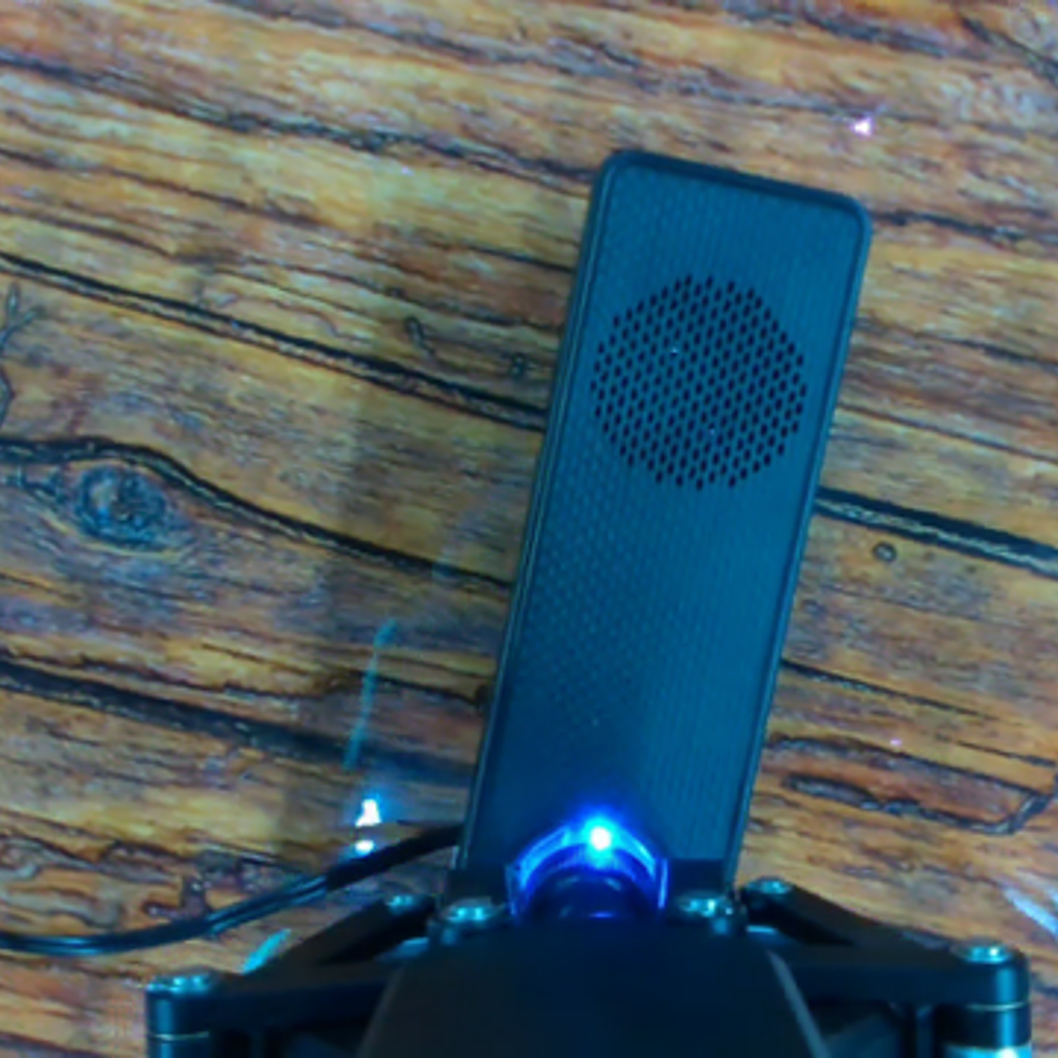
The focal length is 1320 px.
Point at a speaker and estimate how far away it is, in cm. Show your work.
Pixel: (724, 251)
Edges: (607, 819), (739, 174)
Span in pixels = sqrt((739 - 607)**2 + (819 - 174)**2) = 658 px
Physical span ~ 13.8 cm
Depth = focal length * physical span / span in pixels = 1320 * 13.8 / 658 = 27.7 cm
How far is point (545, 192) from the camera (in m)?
0.327
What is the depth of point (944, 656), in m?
0.341
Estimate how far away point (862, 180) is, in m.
0.330
